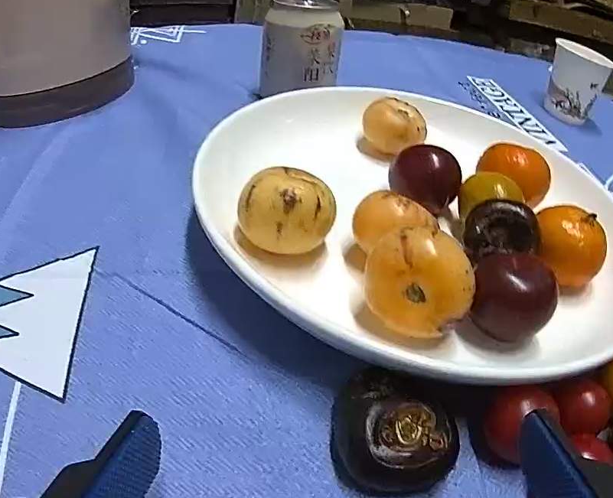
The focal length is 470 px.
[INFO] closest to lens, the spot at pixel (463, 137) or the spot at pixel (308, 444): The spot at pixel (308, 444)
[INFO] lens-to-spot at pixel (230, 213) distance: 223 mm
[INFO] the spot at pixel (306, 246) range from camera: 203 mm
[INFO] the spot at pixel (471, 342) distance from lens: 190 mm
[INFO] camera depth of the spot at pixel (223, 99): 383 mm
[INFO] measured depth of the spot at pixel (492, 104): 453 mm
